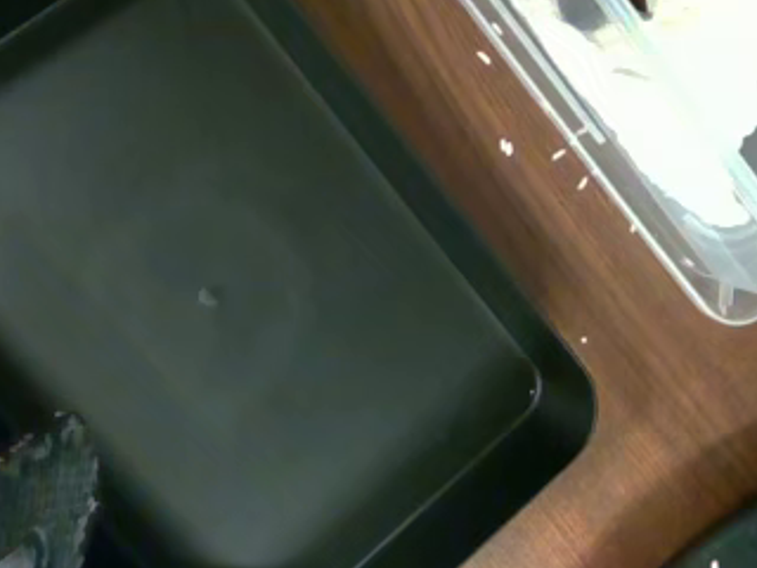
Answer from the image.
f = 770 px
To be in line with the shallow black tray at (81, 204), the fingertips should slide 6 inches left.
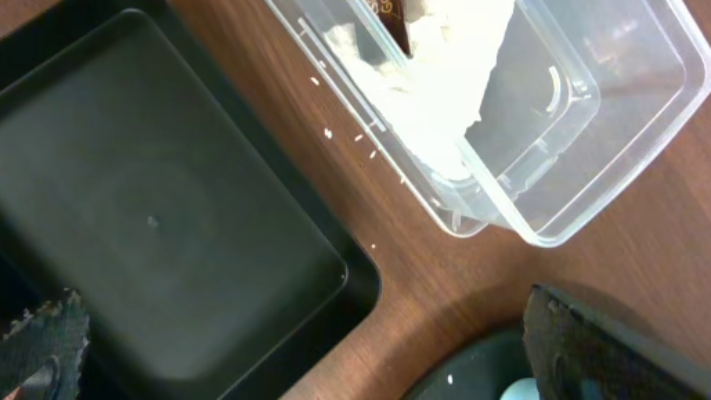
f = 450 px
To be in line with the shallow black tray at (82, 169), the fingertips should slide 6 inches left.
